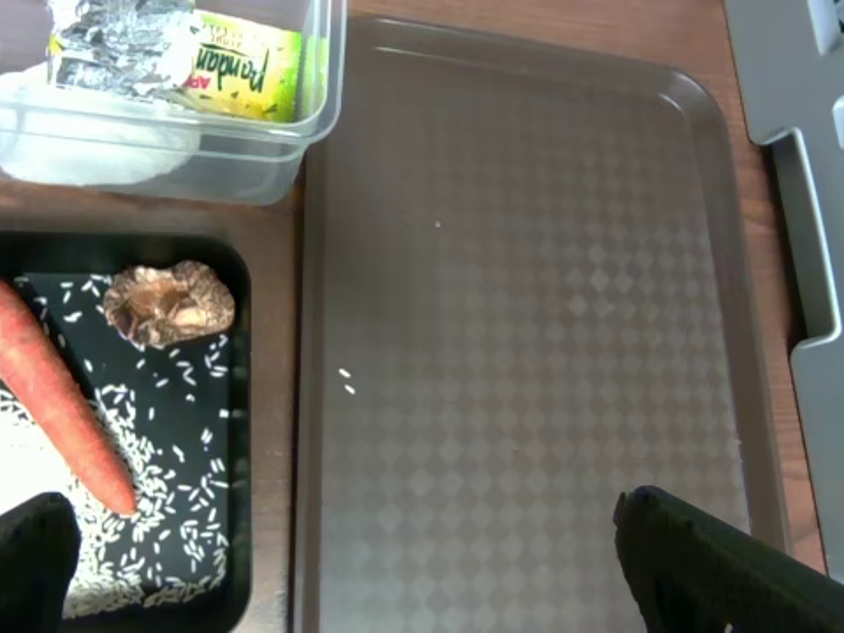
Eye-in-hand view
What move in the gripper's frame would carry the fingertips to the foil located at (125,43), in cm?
10.7 cm left, 7.1 cm up and 23.2 cm forward.

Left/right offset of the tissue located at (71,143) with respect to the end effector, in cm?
12.7 cm left.

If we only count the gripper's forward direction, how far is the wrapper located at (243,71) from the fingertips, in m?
0.269 m.

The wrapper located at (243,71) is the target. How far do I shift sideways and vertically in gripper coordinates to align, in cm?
5.8 cm left and 5.6 cm up.

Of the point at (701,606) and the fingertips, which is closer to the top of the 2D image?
The fingertips.

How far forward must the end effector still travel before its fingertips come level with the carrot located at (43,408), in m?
0.149 m.

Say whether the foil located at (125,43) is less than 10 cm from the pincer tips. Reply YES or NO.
NO.

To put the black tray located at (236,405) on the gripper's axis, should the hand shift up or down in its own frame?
Down.

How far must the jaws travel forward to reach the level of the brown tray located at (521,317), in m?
0.244 m.

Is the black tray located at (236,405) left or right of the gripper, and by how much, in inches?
2.3 in left.

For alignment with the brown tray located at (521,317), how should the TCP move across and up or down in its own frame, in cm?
10.6 cm right and 8.2 cm down.

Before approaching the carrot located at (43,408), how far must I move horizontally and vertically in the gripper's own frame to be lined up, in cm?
14.3 cm left and 8.3 cm down.

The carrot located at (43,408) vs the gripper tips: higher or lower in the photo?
Higher.

